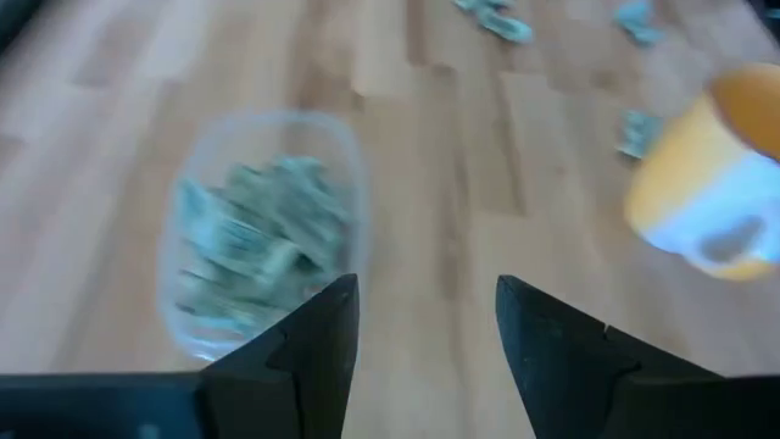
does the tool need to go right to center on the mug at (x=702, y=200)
yes
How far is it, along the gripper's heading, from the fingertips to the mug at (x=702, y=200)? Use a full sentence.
Projected onto the approach axis, the distance from the fingertips to the mug at (x=702, y=200) comes to 113 mm.
